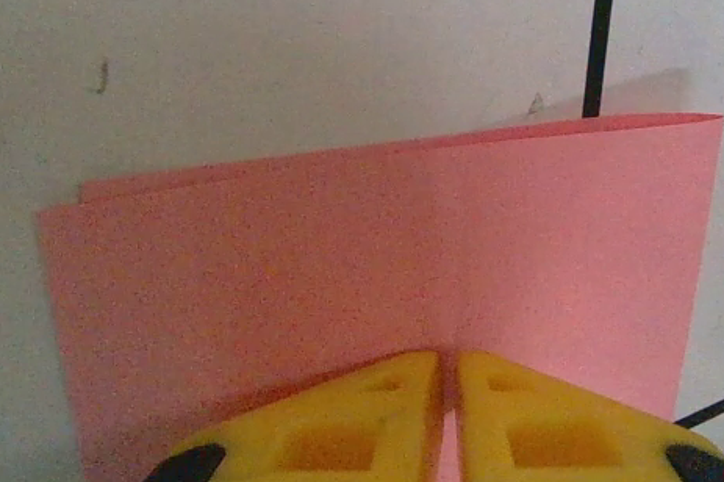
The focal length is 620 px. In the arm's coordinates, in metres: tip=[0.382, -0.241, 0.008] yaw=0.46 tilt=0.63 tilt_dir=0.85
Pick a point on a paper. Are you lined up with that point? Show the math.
Paper: at (388, 244)
Where the gripper would land, going straight down: (440, 378)
Gap right in the image ≈ -0.011 m
Gap up in the image ≈ 0.025 m
Image right, in the arm's axes = (cos(yaw), sin(yaw)) = (cos(0.46), sin(0.46)) = (0.896, 0.444)
Image up, in the arm's axes = (-sin(yaw), cos(yaw)) = (-0.444, 0.896)
Move = gap right × image right + gap up × image up = -0.011 × (0.896, 0.444) + 0.025 × (-0.444, 0.896) = (-0.021, 0.018) m
New position = tip + move = (0.382, -0.241) + (-0.021, 0.018) = (0.361, -0.223) m
Length of the move = √((-0.021)² + 0.018²) = 0.028 m
Lined up (within 0.02 m)? 0.028 ≥ 0.02, so no
